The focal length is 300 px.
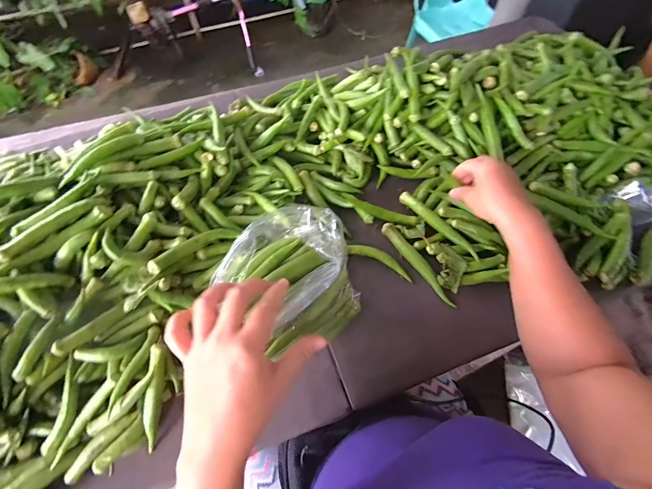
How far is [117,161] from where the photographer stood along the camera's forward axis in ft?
1.51

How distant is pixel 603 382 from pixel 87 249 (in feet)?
2.06

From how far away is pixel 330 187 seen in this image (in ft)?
1.90

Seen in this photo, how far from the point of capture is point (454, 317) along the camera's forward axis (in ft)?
1.58

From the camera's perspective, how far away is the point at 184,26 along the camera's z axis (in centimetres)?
184.4

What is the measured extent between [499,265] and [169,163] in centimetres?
56.8

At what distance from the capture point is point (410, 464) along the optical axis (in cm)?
30.7

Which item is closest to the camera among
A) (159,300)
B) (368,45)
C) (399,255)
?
(159,300)

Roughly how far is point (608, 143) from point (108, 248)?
0.81m

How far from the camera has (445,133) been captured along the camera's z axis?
1.886ft

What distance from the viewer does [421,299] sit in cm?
50.1

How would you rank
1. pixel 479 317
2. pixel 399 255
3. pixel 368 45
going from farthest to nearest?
pixel 368 45 → pixel 399 255 → pixel 479 317

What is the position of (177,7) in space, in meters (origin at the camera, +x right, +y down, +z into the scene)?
(-0.883, -1.405, 1.789)

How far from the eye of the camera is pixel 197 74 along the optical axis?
199.0 centimetres

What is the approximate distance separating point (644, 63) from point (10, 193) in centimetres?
162.3

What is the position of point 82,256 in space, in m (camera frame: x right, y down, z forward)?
(-0.331, 0.016, 0.405)

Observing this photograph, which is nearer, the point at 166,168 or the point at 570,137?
the point at 166,168

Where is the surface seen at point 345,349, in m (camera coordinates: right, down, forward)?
(0.029, 0.158, 0.461)

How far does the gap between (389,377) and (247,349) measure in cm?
29.4

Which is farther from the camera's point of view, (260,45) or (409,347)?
(260,45)

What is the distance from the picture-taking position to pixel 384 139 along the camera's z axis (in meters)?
0.62

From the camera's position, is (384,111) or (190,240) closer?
(190,240)

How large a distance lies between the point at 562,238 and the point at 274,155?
1.735ft
